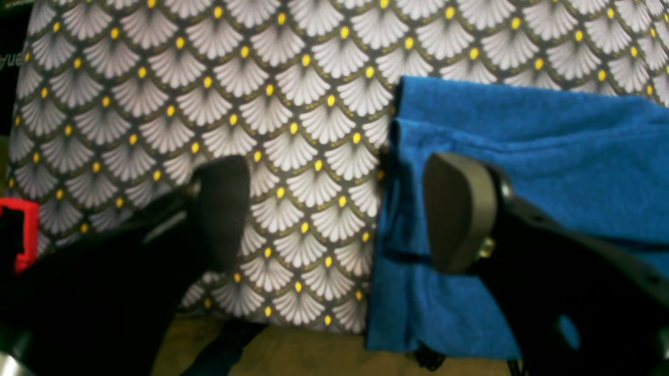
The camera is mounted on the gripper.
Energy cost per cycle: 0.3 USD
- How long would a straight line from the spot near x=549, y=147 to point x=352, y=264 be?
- 14 centimeters.
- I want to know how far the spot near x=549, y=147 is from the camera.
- 17 centimeters.
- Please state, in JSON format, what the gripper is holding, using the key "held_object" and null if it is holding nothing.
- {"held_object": null}
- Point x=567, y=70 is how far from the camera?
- 17 centimeters.
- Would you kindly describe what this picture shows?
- The picture shows two dark, blurred gripper fingers above a surface covered in a fan-patterned cloth with yellow dots, with a folded blue cloth on the right and a red object partly visible at the left edge.
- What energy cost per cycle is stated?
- 0.3 USD
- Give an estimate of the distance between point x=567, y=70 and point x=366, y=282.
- 18 centimeters.
